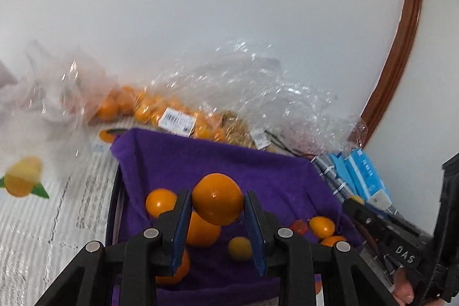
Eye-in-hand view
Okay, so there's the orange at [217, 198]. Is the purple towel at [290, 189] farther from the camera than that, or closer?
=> farther
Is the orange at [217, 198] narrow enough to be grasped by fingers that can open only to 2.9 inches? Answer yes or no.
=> yes
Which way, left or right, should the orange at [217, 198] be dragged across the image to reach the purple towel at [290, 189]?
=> right
